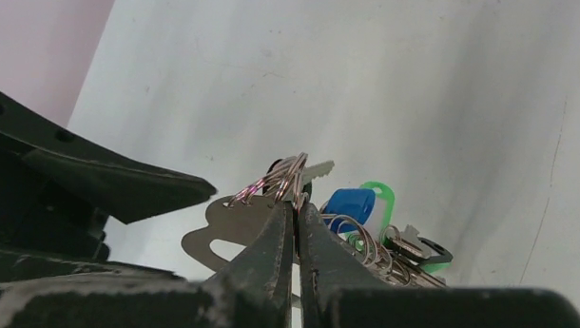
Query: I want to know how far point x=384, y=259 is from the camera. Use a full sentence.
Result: Measured from the camera, point x=384, y=259 is 20.1 centimetres away.
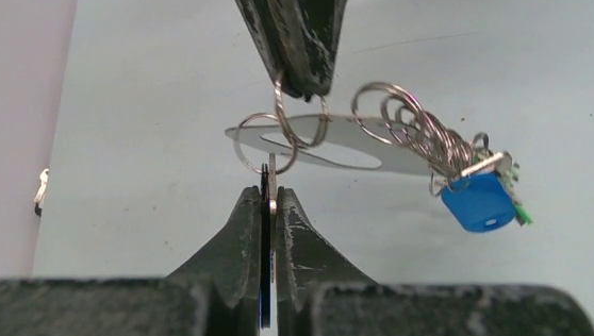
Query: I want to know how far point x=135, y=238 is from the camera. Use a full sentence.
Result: Measured from the camera, point x=135, y=238 is 54.9 centimetres away.
